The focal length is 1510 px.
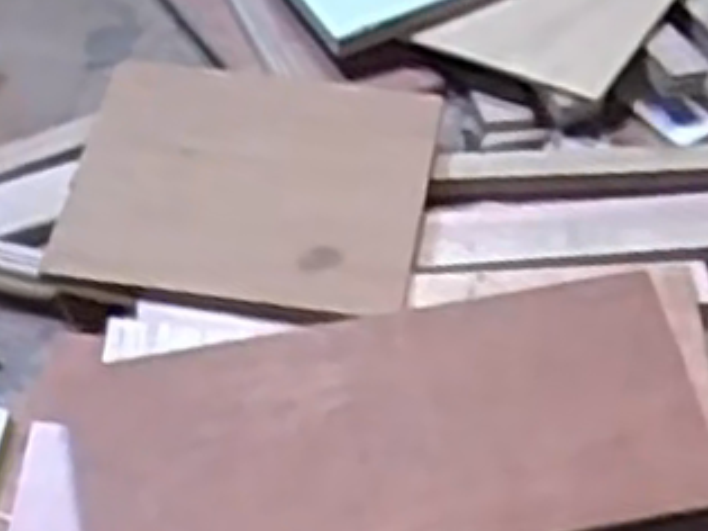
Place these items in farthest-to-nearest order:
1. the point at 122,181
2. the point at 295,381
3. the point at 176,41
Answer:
the point at 176,41, the point at 122,181, the point at 295,381

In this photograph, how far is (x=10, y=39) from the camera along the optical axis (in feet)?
3.38

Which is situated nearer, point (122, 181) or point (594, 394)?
point (594, 394)

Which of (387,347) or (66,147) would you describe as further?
(66,147)

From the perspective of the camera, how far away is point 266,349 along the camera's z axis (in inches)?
30.26

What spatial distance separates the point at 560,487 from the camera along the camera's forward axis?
73.9 centimetres

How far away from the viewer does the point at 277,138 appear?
2.963 feet

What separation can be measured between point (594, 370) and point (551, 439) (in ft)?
0.15

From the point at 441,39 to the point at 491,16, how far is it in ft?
0.11

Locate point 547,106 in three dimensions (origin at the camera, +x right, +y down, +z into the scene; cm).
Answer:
(12.0, -9.8, 95.7)

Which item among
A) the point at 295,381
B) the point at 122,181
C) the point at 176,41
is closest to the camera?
the point at 295,381

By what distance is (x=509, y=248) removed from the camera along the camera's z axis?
88.8cm

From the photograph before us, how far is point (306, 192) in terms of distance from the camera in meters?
0.87

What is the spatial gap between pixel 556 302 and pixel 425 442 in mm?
106

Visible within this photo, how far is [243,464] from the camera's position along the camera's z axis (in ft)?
2.44

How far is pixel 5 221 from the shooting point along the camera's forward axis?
88.8 cm

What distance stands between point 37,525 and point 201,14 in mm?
430

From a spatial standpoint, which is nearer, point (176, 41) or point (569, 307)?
point (569, 307)

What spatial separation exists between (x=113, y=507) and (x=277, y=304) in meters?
0.15

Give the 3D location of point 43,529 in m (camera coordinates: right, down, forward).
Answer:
(-0.154, 0.131, 0.738)

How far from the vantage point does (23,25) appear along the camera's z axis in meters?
1.05

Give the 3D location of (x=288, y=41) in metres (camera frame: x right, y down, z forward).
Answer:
(-0.042, -0.143, 0.980)

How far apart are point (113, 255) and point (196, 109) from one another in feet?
0.43
